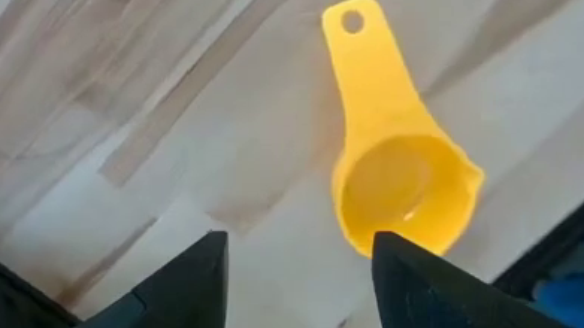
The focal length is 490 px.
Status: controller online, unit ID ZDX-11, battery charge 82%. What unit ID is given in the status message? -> The unit ID is ZDX-11.
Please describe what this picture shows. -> The picture shows a yellow measuring scoop with a handle lying on a pale, wood-patterned surface, with two dark gripper fingers visible at the bottom edge.
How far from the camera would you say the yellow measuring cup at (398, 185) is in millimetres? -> 280 millimetres.
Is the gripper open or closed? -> The gripper is open.
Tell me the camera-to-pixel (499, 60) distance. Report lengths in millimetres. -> 275 millimetres.
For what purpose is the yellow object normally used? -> It is normally used for measuring and scooping ingredients.
